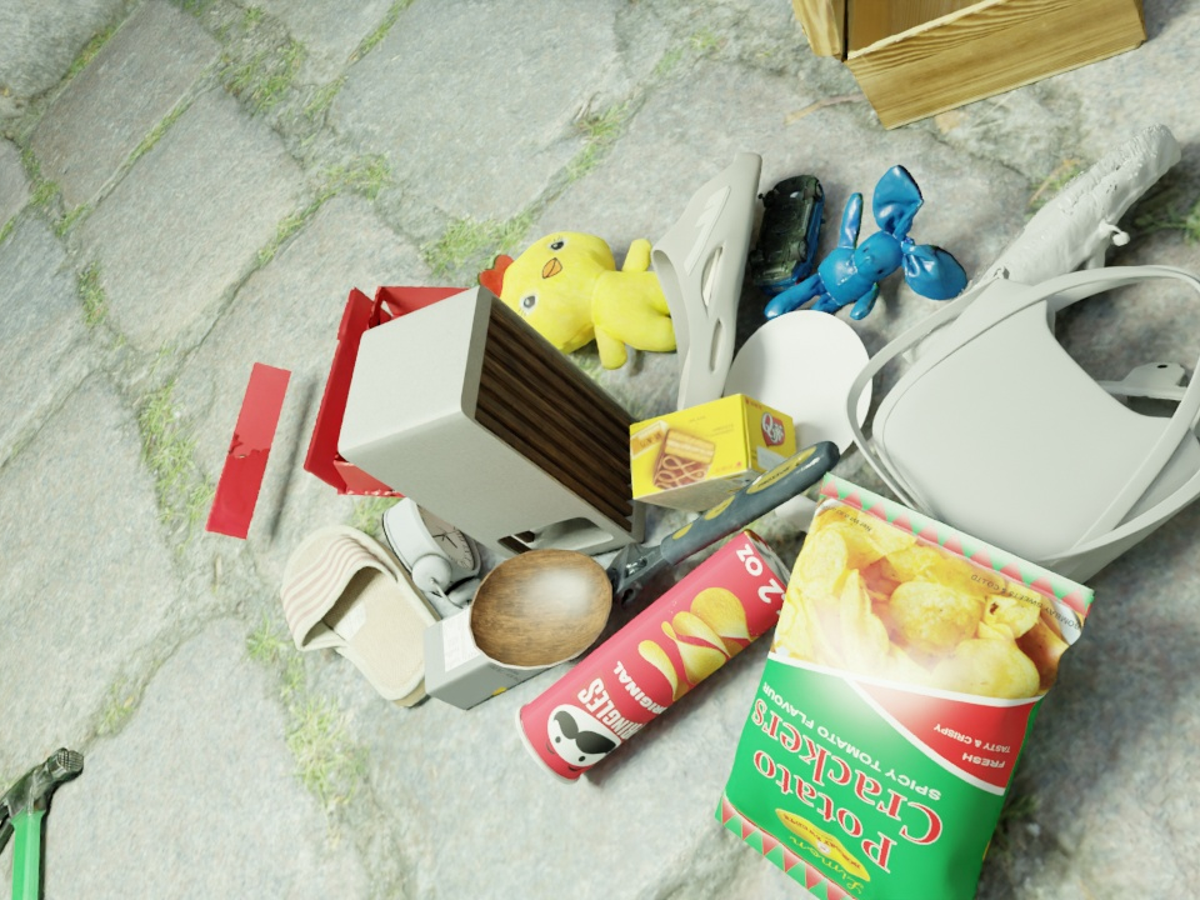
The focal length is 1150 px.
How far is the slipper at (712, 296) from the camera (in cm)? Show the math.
Edges: (736, 155), (690, 407)
True size across the line of sight ≈ 21.7 cm
Apparent size = √((736 − 690)² + (407 − 155)²) = 256 px
Distance from the camera = focal length × true size ÷ apparent size = 1150 × 21.7 ÷ 256 = 97.5 cm
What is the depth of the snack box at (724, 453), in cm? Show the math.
Edges: (630, 478), (795, 430)
True size across the line of sight ≈ 13.2 cm
Apparent size = √((795 − 630)² + (478 − 430)²) = 172 px
Distance from the camera = focal length × true size ÷ apparent size = 1150 × 13.2 ÷ 172 = 88.3 cm
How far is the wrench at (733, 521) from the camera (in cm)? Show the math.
Edges: (612, 583), (836, 444)
True size across the line of sight ≈ 19.5 cm
Apparent size = √((836 − 612)² + (583 − 444)²) = 264 px
Distance from the camera = focal length × true size ÷ apparent size = 1150 × 19.5 ÷ 264 = 84.9 cm
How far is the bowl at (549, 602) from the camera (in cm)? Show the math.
Edges: (469, 609), (612, 609)
True size across the line of sight ≈ 10.9 cm
Apparent size = 612 − 469 = 143 px
Distance from the camera = focal length × true size ÷ apparent size = 1150 × 10.9 ÷ 143 = 87.7 cm
